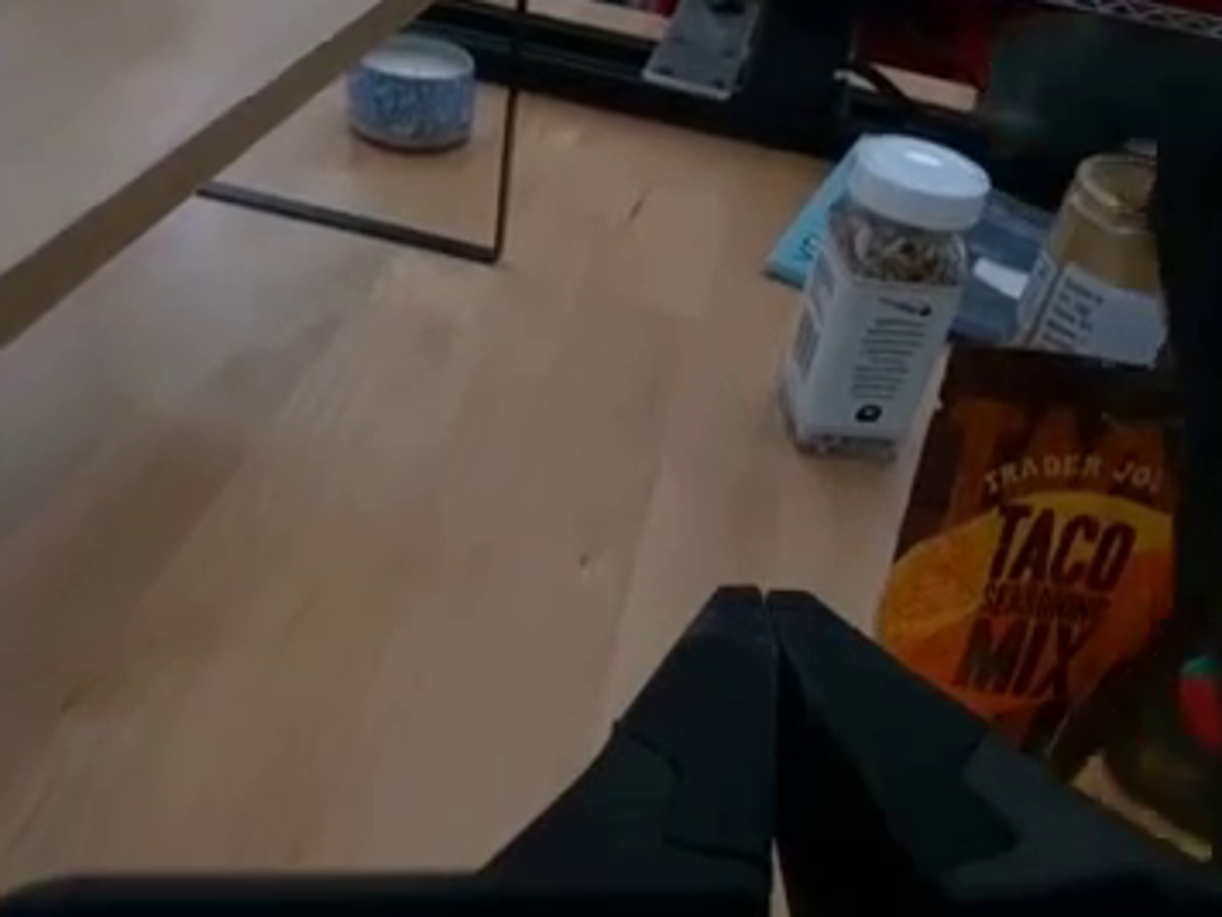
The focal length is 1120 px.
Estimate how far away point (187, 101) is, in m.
0.215
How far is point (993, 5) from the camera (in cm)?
176.0
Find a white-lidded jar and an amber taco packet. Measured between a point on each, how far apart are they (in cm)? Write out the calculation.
White-lidded jar: pixel (877, 307), depth ≈ 36.8 cm
Amber taco packet: pixel (1041, 558), depth ≈ 25.0 cm
Gap in the image plane ≈ 7.3 cm
Depth gap = 36.8 - 25.0 = 11.8 cm
Distance = √(gap in the image plane² + depth gap²) = √(7.3² + 11.8²) = 13.9 cm
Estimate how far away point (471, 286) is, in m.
0.453
